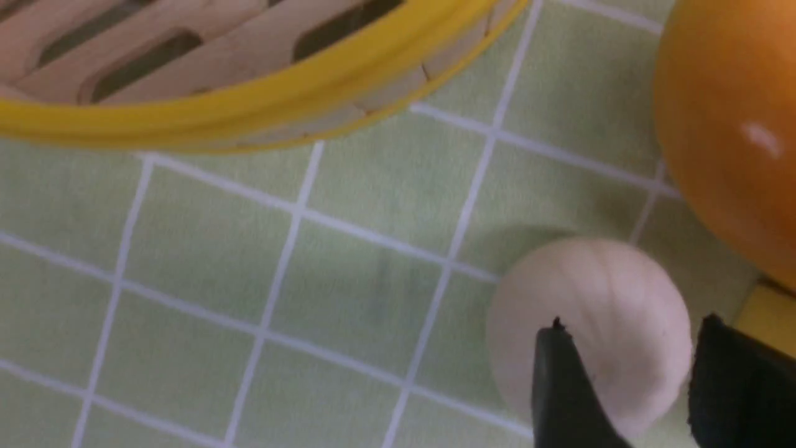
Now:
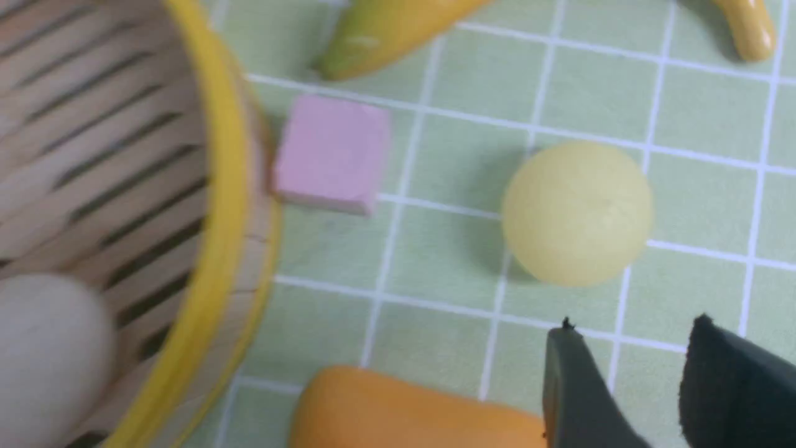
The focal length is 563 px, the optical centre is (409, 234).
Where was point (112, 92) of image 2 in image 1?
out of view
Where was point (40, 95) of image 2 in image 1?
out of view
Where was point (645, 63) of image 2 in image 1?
out of view
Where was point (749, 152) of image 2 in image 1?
out of view
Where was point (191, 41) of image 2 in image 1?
out of view
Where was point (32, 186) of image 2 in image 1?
out of view
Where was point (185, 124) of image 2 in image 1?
out of view
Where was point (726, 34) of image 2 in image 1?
out of view
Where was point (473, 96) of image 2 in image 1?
out of view
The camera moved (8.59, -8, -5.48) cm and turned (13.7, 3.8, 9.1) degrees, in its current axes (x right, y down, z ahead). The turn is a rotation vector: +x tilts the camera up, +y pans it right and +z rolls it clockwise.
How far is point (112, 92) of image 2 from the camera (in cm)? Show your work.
In image 1: out of view, so can't triangulate
Estimated depth ≈ 21.9 cm
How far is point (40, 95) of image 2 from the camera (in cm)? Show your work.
In image 1: out of view, so can't triangulate
Estimated depth ≈ 22.1 cm
